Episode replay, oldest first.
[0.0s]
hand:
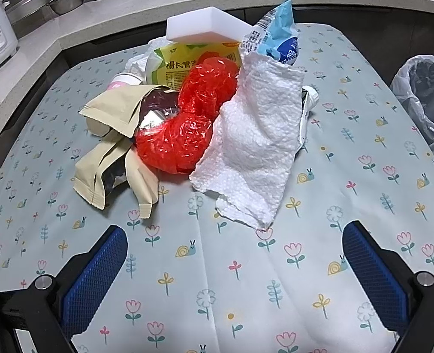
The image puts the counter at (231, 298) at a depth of 207 mm.
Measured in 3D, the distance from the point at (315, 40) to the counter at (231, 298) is 459 mm.
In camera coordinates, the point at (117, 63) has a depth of 515 mm.
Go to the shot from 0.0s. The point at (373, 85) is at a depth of 328 mm.
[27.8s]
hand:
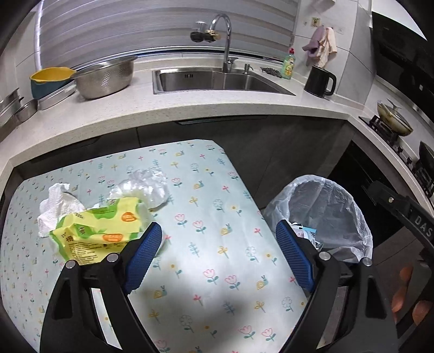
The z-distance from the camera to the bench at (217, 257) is 217 mm.
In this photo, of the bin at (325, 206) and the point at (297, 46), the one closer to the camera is the bin at (325, 206).
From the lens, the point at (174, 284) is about 184 mm away.
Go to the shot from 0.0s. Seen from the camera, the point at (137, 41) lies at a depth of 583 mm.
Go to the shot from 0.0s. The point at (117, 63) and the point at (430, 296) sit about 611 mm from each other.
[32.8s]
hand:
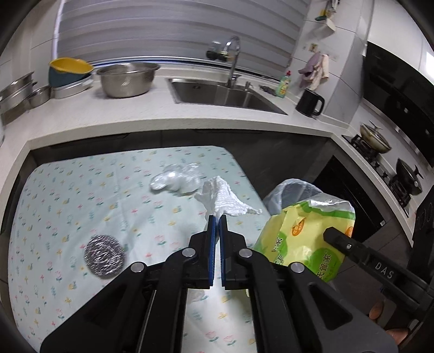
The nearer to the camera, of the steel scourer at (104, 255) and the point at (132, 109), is the steel scourer at (104, 255).
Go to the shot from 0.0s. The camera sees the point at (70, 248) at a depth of 261 mm.
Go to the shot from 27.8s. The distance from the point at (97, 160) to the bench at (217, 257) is 341 mm.
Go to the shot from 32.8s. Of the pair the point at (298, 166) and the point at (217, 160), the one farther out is the point at (298, 166).
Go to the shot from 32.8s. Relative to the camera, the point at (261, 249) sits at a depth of 172 mm.
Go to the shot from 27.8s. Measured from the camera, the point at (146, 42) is 625 mm away.
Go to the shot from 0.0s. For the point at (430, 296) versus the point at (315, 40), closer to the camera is the point at (430, 296).
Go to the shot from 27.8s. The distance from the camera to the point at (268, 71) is 878 mm.
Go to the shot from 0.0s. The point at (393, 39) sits 561 mm from the camera.
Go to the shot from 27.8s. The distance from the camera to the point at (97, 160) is 324 mm.
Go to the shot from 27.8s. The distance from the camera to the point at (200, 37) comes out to 489 mm.
